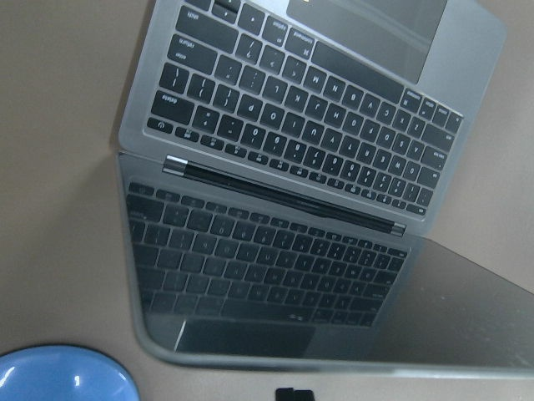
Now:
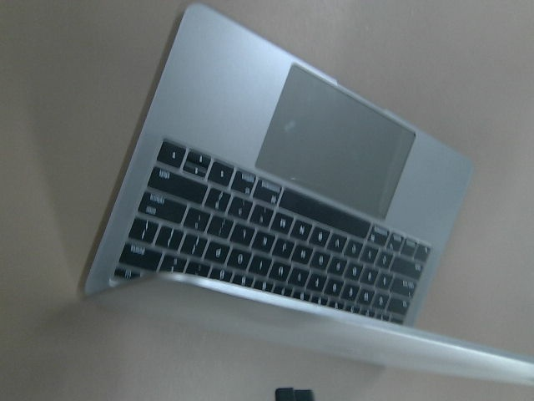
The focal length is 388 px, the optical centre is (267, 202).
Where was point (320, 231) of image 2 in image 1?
[353, 92]
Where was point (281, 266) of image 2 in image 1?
[314, 128]
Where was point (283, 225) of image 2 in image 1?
[316, 82]
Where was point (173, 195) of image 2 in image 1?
[202, 40]
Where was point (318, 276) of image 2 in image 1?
[351, 139]
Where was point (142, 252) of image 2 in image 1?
[174, 101]
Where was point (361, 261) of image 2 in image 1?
[394, 128]
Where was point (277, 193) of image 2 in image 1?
[310, 44]
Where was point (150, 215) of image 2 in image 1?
[180, 61]
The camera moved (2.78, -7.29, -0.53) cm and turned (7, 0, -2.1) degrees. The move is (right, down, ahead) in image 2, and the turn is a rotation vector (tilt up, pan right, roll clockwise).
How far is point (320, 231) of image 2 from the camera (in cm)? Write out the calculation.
Same point in image 1: (353, 92)
Lens distortion: small
Without the rotation = (353, 92) rotated by (-7, 0, 2.1) degrees = (354, 145)
Disparity in y = 145 - 231 = -86 px
Pixels from centre = 145 - 202 = -57 px
Depth = (focal length × move down - pixels from centre × move ahead) / disparity = (388 × (-7.29) - (-57) × (-0.53)) / (-86) = (-2828.52 - 30.21) / (-86) = -2858.73 / (-86) = 33.2 cm
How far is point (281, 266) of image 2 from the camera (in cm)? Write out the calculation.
Same point in image 1: (314, 128)
Lens distortion: small
Without the rotation = (314, 128) rotated by (-7, 0, 2.1) degrees = (315, 178)
Disparity in y = 178 - 266 = -88 px
Pixels from centre = 178 - 202 = -24 px
Depth = (focal length × move down - pixels from centre × move ahead) / disparity = (388 × (-7.29) - (-24) × (-0.53)) / (-88) = (-2828.52 - 12.72) / (-88) = -2841.24 / (-88) = 32.3 cm
